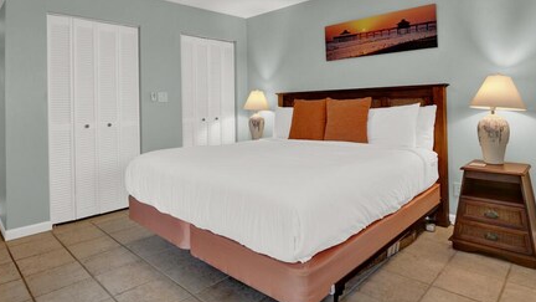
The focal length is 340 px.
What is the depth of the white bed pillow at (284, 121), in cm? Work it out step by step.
Endpoints: (284, 107), (281, 138)
Actual span: about 39.5 cm
Span in the image = sqrt((284 - 281)^2 + (138 - 107)^2) = 31 px
Depth = focal length * actual span / span in the image = 340 * 39.5 / 31 = 433.2 cm
